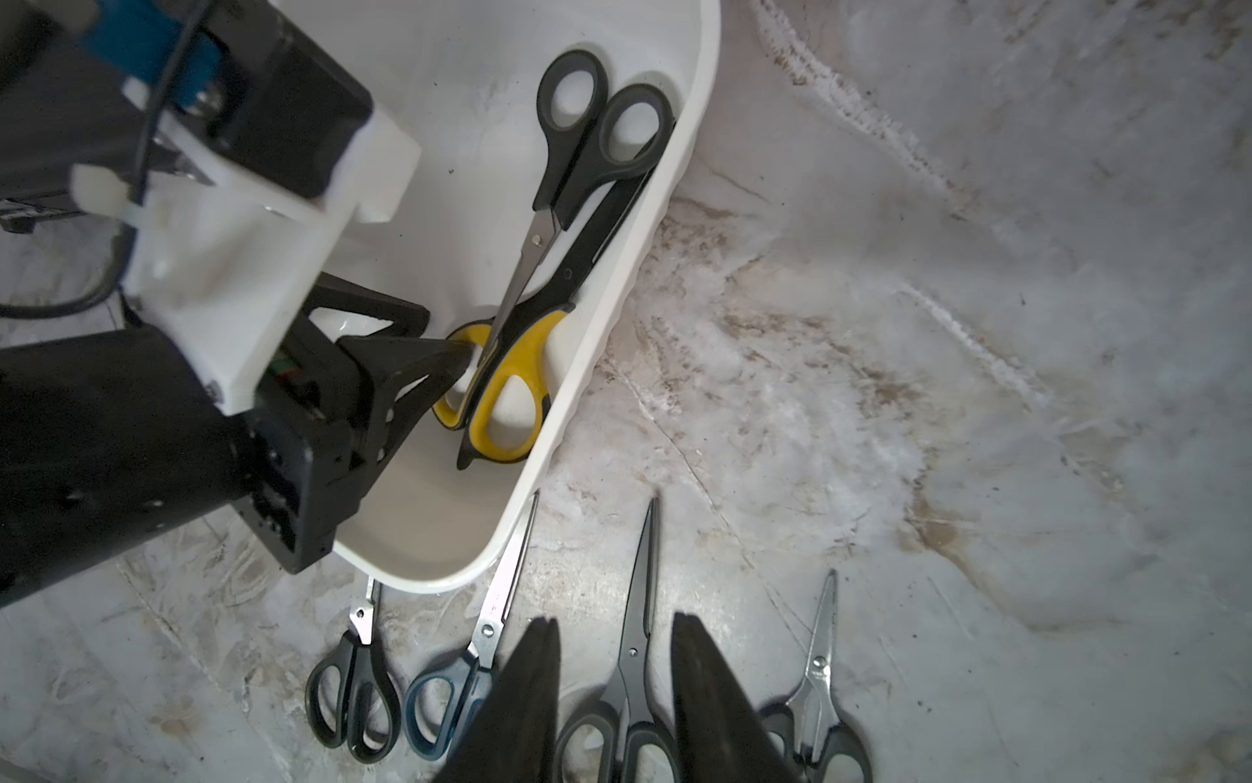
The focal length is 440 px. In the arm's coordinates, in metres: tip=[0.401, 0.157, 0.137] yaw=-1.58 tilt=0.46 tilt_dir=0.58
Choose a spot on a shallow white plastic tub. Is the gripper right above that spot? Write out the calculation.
Shallow white plastic tub: pixel (450, 61)
Going straight down, the gripper lands at: (687, 480)
Gap right in the image ≈ -0.118 m
Gap up in the image ≈ 0.189 m
Image right, in the arm's axes = (cos(yaw), sin(yaw)) = (cos(-1.58), sin(-1.58)) = (-0.009, -1.000)
Image up, in the arm's axes = (-sin(yaw), cos(yaw)) = (1.000, -0.009)
Move = gap right × image right + gap up × image up = -0.118 × (-0.009, -1.000) + 0.189 × (1.000, -0.009) = (0.190, 0.116) m
Goal = tip + move = (0.401, 0.157) + (0.190, 0.116) = (0.591, 0.273) m
Distance to move = √(0.190² + 0.116²) = 0.223 m
Lined up (within 0.02 m)? 0.223 ≥ 0.02, so no
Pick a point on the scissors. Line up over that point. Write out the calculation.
Scissors: pixel (623, 699)
Going straight down, the gripper lands at: (687, 480)
Gap right in the image ≈ -0.031 m
Gap up in the image ≈ -0.111 m
Image right, in the arm's axes = (cos(yaw), sin(yaw)) = (cos(-1.58), sin(-1.58)) = (-0.009, -1.000)
Image up, in the arm's axes = (-sin(yaw), cos(yaw)) = (1.000, -0.009)
Move = gap right × image right + gap up × image up = -0.031 × (-0.009, -1.000) + (-0.111) × (1.000, -0.009) = (-0.111, 0.032) m
Goal = tip + move = (0.401, 0.157) + (-0.111, 0.032) = (0.290, 0.189) m
Distance to move = √((-0.111)² + 0.032²) = 0.116 m
Lined up before moving (within 0.02 m)? 0.116 ≥ 0.02, so no
